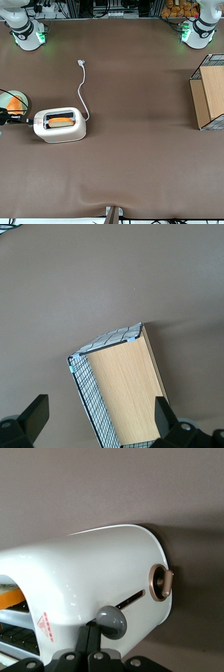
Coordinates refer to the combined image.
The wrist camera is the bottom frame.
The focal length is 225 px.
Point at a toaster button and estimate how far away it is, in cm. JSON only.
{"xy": [112, 621], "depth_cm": 15.3}
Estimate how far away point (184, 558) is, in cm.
25.9
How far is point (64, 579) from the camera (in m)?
0.165
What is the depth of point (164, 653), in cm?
30.4
